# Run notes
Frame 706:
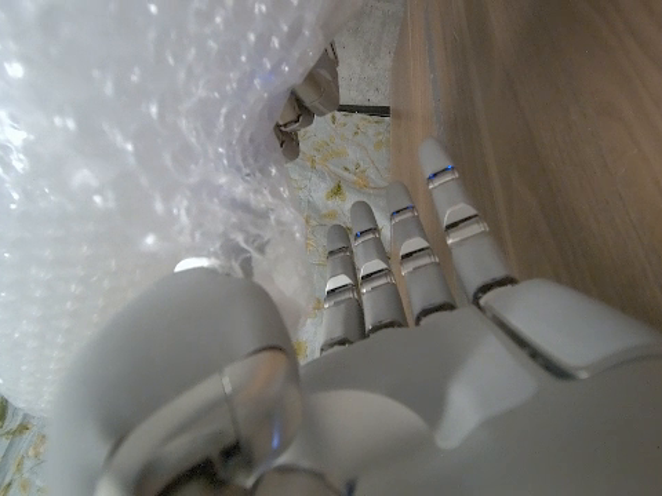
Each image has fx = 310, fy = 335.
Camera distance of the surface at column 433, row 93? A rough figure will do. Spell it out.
Forty-four centimetres

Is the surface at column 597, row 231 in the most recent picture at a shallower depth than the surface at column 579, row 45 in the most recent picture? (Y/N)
Y

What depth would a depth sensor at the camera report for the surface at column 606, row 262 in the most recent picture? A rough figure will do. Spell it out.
Fourteen centimetres

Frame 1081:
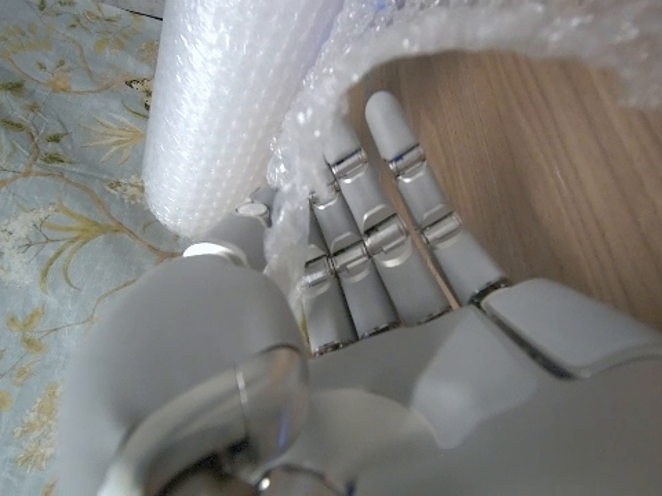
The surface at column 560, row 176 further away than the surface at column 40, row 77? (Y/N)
N

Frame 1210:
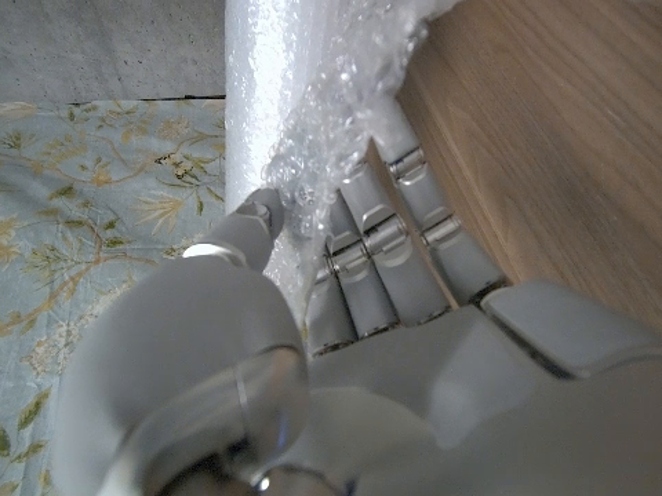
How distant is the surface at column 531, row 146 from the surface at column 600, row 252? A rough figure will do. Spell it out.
Nine centimetres

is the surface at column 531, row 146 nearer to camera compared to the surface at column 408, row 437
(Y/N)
N

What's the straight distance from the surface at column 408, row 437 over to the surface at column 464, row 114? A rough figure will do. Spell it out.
Thirty-three centimetres

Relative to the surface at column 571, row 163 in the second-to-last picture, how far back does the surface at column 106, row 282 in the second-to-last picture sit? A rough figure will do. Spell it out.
Thirty centimetres

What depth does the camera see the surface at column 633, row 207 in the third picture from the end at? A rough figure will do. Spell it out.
Thirteen centimetres

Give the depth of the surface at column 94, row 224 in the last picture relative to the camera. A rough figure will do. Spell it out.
Fifty-eight centimetres

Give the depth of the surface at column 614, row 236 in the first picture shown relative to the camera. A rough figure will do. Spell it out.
Fourteen centimetres

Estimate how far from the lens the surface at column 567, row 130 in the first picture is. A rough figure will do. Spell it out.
Seventeen centimetres

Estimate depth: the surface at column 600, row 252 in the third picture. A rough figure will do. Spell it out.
Twenty centimetres

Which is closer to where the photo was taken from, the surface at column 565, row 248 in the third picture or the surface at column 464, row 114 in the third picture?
The surface at column 565, row 248 in the third picture

